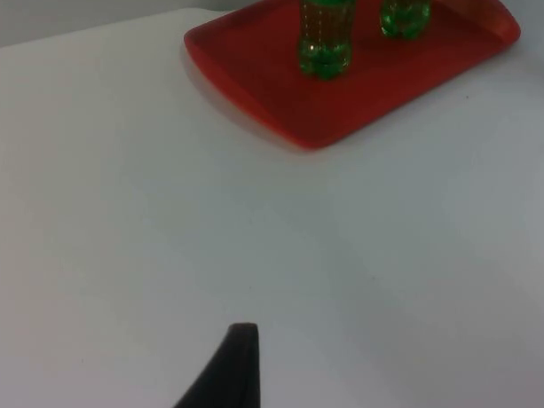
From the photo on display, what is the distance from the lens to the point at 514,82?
0.635 m

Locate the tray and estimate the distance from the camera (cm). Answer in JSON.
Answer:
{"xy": [280, 121], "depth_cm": 56.8}

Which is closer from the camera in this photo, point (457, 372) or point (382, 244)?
point (457, 372)

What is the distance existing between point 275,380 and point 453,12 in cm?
55.2

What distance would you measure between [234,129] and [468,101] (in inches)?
10.35

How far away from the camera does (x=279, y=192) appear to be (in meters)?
0.527

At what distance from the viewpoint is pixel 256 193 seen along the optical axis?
1.728 ft

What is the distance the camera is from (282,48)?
67.7 cm

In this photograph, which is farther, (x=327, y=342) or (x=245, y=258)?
(x=245, y=258)

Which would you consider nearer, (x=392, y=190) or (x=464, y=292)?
(x=464, y=292)

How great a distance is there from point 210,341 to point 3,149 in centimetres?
31.5

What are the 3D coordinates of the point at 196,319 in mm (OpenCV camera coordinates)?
(-61, 93, 438)

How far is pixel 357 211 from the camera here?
0.511 m

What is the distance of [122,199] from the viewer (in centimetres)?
52.3

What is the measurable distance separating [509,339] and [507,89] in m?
0.321

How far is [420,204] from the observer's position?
0.516 metres

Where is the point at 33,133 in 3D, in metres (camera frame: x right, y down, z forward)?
(-0.253, -0.075, 0.584)

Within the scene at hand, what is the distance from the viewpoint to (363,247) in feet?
1.589
